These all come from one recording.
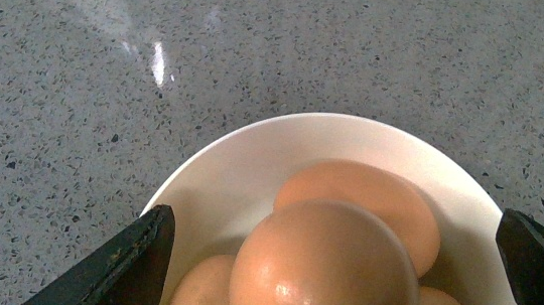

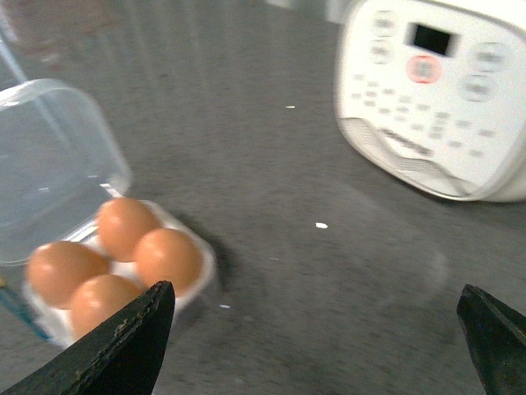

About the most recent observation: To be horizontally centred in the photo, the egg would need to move right.
